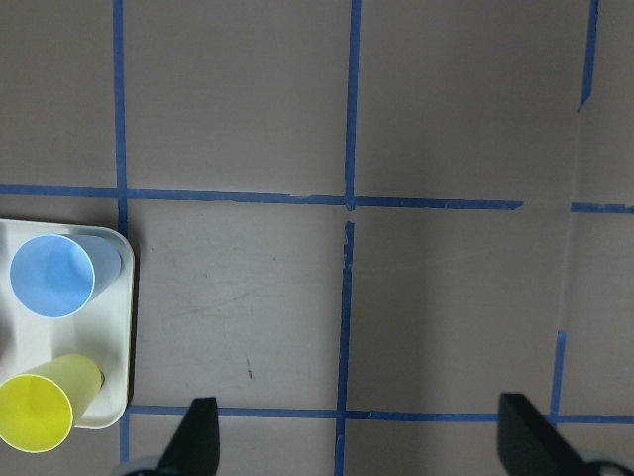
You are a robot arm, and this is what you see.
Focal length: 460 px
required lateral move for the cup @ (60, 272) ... left
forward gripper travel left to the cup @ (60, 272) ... 30.6 centimetres
